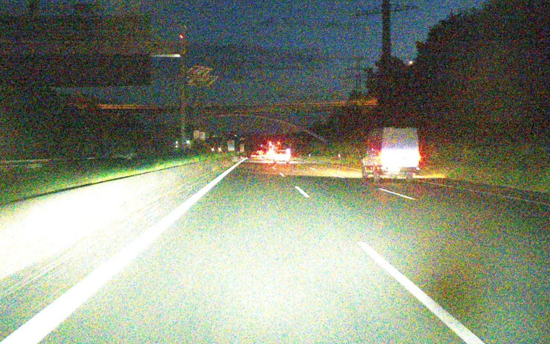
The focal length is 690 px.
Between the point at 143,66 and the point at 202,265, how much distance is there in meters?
35.5

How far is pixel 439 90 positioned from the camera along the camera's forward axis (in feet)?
260

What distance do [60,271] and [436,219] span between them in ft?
30.8

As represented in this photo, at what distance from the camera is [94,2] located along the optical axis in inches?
1692

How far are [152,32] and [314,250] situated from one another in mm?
33272

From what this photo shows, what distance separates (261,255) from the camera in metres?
10.0

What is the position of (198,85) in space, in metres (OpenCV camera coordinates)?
(-5.63, -6.04, 50.49)

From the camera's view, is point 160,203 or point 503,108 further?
point 503,108

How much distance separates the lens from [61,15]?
4268 cm

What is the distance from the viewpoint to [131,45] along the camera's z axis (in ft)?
136

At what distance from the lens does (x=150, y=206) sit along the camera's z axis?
17991 millimetres

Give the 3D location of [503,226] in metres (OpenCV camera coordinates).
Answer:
(4.72, 1.08, 14.33)

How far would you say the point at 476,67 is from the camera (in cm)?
6571

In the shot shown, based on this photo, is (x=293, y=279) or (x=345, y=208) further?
(x=345, y=208)

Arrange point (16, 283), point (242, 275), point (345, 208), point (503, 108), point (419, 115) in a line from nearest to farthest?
1. point (16, 283)
2. point (242, 275)
3. point (345, 208)
4. point (503, 108)
5. point (419, 115)

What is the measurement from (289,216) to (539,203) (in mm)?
9273

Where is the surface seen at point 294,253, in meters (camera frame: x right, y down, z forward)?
(0.28, 1.13, 10.06)

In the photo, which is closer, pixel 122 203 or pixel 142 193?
pixel 122 203

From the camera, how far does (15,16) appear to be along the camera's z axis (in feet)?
140

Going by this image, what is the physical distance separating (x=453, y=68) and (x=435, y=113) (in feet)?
19.9

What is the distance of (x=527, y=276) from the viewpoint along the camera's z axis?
8755 millimetres

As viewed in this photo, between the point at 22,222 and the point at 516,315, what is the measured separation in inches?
246

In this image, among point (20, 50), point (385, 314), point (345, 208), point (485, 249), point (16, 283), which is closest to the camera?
point (385, 314)
